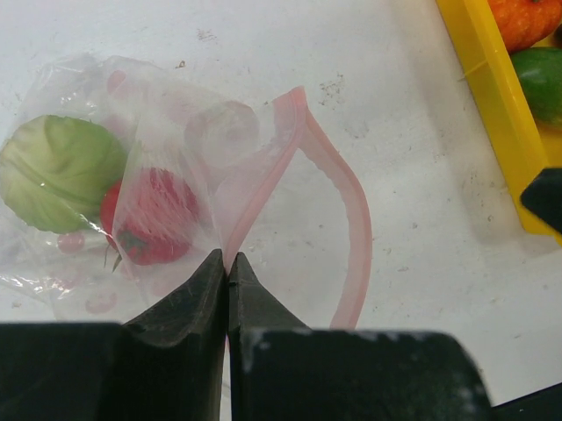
> Estimate the distance from the camera to the red tomato seen at x=154, y=215. (in m) Tell me briefly.
I'd estimate 0.276 meters.
> If I'm looking through this camera, how far away is the zip-top bag seen at x=162, y=105 in m? Tell me briefly.
Roughly 0.360 meters from the viewpoint.
> Q: distance between the spot at x=33, y=31 and the zip-top bag seen at x=162, y=105 in m? Tell me briefly.
Close to 0.152 meters.
> How much distance separates the camera from the spot at x=558, y=32 in m? Tell me briefly.
Around 0.409 meters.
